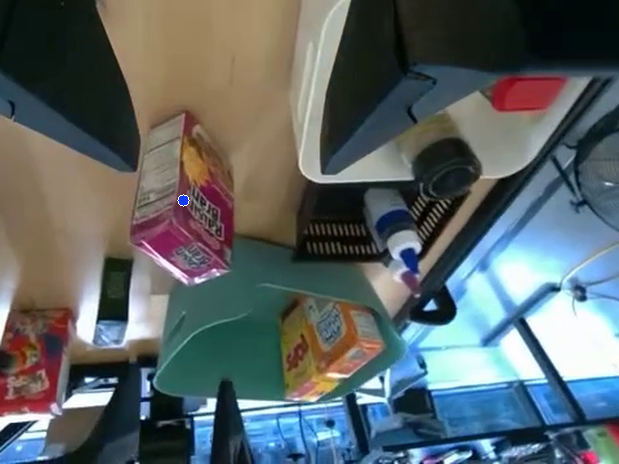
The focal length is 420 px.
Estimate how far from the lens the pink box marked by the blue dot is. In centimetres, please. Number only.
28.5
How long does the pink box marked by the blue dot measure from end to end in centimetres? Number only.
13.3
